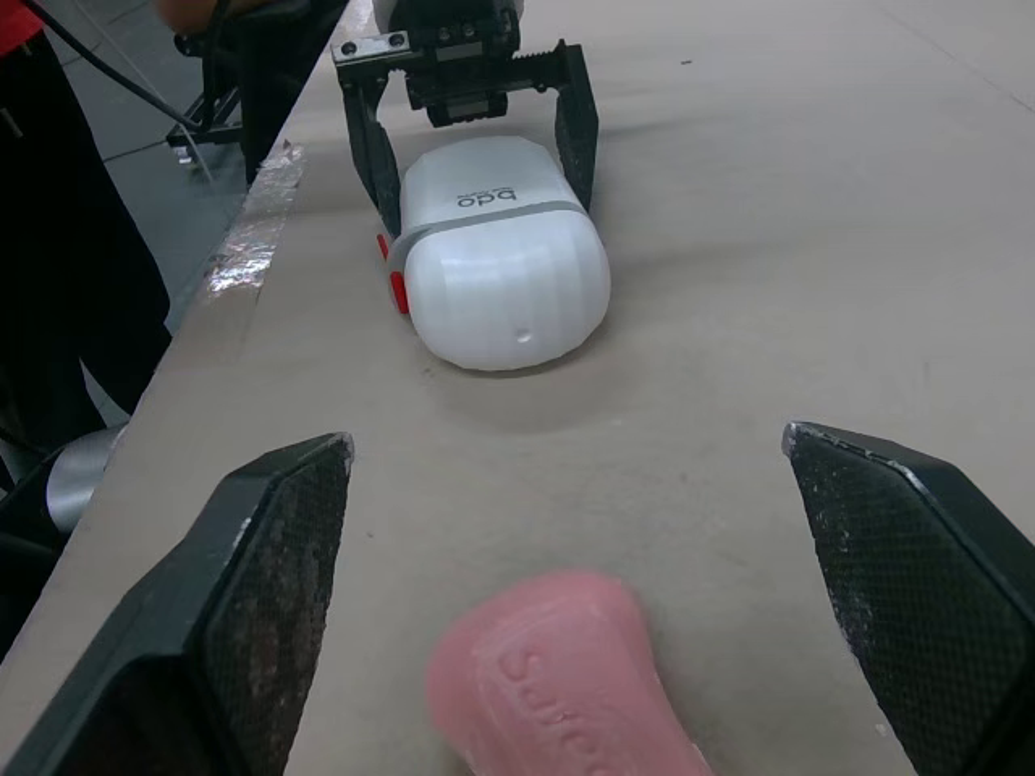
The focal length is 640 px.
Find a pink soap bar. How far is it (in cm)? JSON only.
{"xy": [544, 686], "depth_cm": 11.6}
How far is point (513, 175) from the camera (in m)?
0.23
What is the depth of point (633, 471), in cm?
17.6
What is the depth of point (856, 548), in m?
0.08
